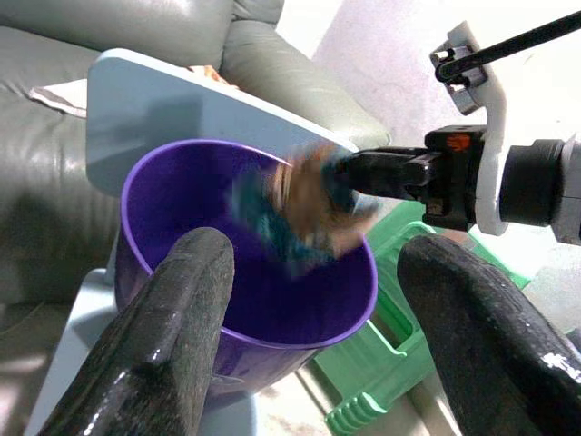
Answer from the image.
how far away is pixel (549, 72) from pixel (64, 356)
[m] 1.086
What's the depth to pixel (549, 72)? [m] 0.842
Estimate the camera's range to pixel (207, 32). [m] 0.912
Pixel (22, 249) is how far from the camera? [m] 0.540
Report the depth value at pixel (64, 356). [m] 0.470
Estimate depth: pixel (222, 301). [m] 0.094
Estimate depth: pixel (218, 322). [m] 0.090
